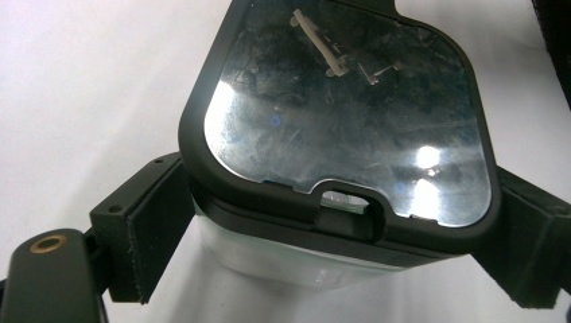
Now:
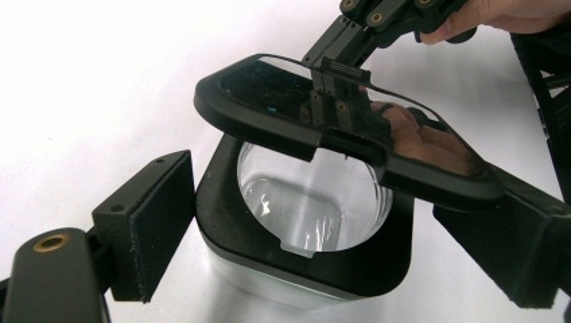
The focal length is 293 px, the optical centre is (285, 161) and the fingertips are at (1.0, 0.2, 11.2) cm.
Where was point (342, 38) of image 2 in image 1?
out of view
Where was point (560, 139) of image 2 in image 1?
out of view
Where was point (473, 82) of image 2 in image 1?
[489, 46]
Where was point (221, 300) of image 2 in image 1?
[221, 295]
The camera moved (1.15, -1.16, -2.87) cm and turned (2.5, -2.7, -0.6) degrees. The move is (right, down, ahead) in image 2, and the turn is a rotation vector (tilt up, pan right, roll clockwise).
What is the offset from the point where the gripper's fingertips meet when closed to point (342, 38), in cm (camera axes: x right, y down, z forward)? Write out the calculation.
In image 1: out of view, so can't triangulate
Depth ≈ 15.2 cm
Right of the camera = (x − centre x) × depth / focal length = (342 − 285) × 15.2 / 293 = 3.0 cm
Down from the camera = (y − centre y) × depth / focal length = (38 − 161) × 15.2 / 293 = -6.4 cm
Offset = (right, down, depth) − fingertips = (3.0, -6.4, 15.2) − (1.0, 0.2, 11.2) = (2.0, -6.6, 4.0) cm
Between the fingers? no
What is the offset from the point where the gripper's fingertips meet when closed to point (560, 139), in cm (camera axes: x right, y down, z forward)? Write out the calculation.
In image 1: out of view, so can't triangulate
Depth ≈ 25.2 cm
Right of the camera ≈ 23.9 cm
Down from the camera ≈ -1.9 cm
Offset = (right, down, depth) − fingertips = (23.9, -1.9, 25.2) − (1.0, 0.2, 11.2) = (22.9, -2.1, 14.0) cm
Between the fingers? no
